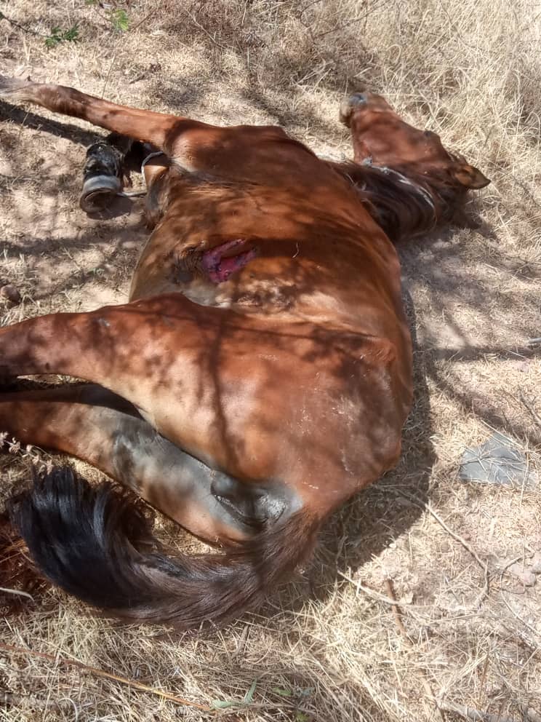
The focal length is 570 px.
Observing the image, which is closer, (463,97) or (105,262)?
(105,262)

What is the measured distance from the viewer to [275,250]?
2.40 metres

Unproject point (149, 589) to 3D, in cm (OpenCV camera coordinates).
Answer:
(-40, 75, 187)

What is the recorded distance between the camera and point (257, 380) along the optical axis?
6.61ft

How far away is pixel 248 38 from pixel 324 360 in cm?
317

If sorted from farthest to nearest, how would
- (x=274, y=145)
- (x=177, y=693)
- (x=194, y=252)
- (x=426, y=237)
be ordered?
(x=426, y=237) → (x=274, y=145) → (x=194, y=252) → (x=177, y=693)

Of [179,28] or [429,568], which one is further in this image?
[179,28]

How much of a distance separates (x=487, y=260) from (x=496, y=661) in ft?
8.48

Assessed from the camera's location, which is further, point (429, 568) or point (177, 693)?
point (429, 568)

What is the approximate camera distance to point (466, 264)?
390 centimetres

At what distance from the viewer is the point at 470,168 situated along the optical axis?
3.87 meters

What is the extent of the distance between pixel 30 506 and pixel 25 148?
217 centimetres

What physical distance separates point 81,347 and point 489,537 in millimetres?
2069

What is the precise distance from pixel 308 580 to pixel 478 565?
2.75 feet

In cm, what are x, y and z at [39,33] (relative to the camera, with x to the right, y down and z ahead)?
(-147, -208, 362)

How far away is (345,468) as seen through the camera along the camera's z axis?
2.02m

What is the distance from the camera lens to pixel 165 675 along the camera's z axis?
196cm

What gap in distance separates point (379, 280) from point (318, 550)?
4.01 feet

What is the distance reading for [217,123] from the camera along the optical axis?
3854 millimetres

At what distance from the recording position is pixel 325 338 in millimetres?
2154

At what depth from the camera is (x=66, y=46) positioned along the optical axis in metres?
3.68

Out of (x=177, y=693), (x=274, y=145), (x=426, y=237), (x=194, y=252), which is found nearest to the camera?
(x=177, y=693)

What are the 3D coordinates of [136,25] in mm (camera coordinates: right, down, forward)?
(-921, -2298, 3906)
